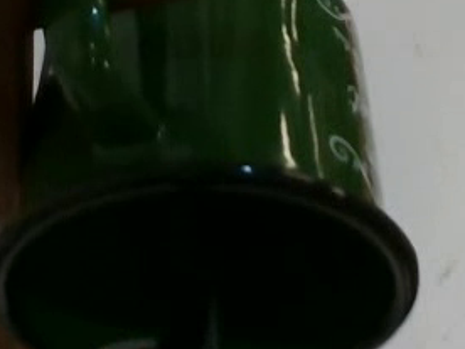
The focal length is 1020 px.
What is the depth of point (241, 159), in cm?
18.8
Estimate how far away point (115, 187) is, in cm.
18.8
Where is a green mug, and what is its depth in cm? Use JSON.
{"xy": [201, 169], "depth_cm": 18.6}
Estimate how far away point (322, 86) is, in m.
0.210
